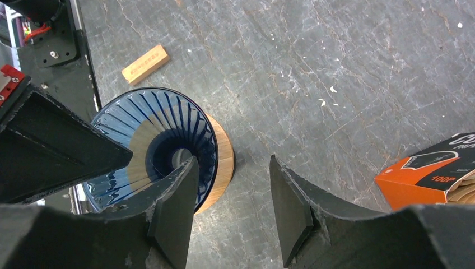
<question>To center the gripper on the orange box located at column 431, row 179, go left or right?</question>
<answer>For the orange box located at column 431, row 179, it's right.</answer>
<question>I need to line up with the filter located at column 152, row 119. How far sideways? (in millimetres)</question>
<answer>63 millimetres left, more or less.</answer>
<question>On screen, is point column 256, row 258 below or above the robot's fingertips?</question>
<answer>Point column 256, row 258 appears below the robot's fingertips in the picture.</answer>
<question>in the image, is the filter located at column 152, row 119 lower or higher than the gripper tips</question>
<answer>In the image, the filter located at column 152, row 119 appears higher than the gripper tips.</answer>
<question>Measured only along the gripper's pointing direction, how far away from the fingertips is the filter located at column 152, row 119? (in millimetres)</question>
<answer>45 millimetres from the fingertips.</answer>
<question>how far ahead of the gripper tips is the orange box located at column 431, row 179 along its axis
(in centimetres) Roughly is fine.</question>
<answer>Roughly 3 centimetres.</answer>
